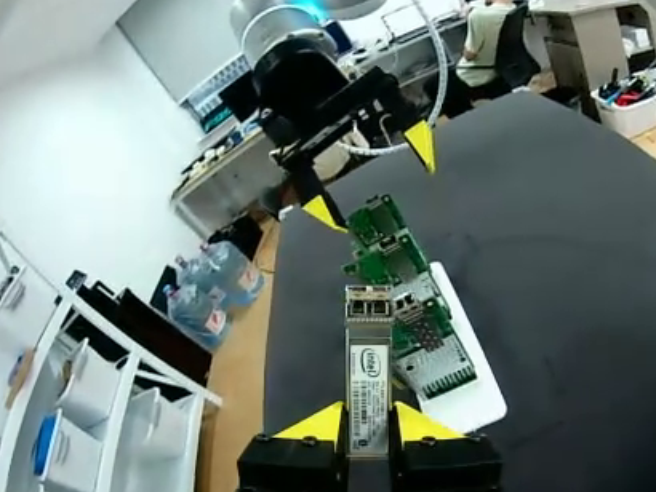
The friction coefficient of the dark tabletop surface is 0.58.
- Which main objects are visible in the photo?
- Circuit boards, a robot arm, yellow-tipped grippers, water bottles, shelves with bins, desks, a seated person
- Please report the distance between the lens and the optical module at (x=368, y=360). Tell me briefly.
- 0.097 metres, roughly.
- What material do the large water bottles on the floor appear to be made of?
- The large bottles appear to be made of clear plastic.
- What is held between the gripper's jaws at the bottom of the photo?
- A small metal module with a white label
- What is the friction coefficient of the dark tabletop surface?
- 0.58
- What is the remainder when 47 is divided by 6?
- 5
